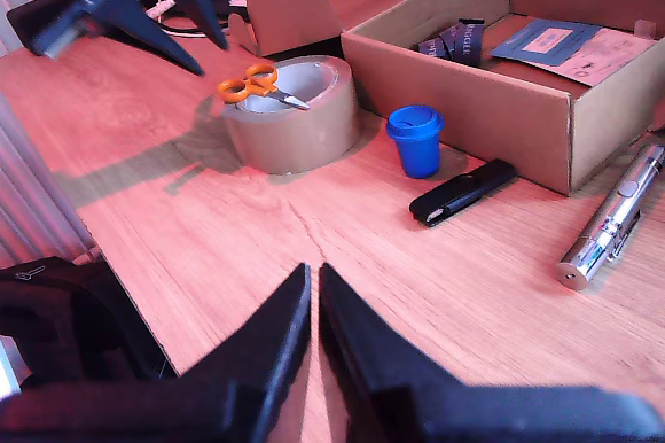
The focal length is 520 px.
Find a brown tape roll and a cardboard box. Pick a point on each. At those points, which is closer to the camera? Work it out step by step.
Brown tape roll: at (292, 129), depth ~ 37.7 cm
Cardboard box: at (471, 98), depth ~ 32.8 cm
Comparison: 32.8 < 37.7
Closer: cardboard box
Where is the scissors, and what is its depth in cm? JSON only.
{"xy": [252, 85], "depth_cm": 41.9}
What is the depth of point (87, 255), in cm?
129.2
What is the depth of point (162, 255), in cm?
36.6
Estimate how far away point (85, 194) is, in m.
0.463
